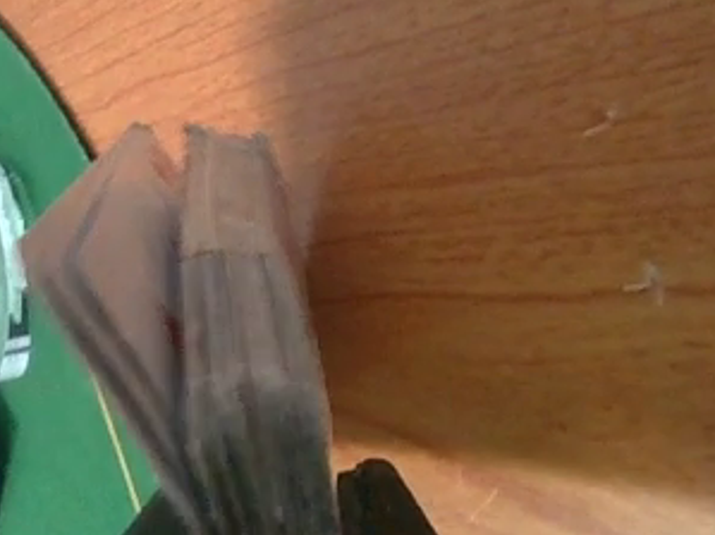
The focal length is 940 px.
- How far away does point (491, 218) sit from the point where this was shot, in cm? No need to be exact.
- 12 centimetres
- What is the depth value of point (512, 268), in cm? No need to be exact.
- 12 centimetres
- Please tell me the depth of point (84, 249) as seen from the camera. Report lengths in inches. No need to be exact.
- 4 inches
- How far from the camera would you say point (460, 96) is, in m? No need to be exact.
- 0.12 metres
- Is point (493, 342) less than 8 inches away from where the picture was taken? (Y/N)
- Y
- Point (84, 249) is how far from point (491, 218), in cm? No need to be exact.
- 5 centimetres
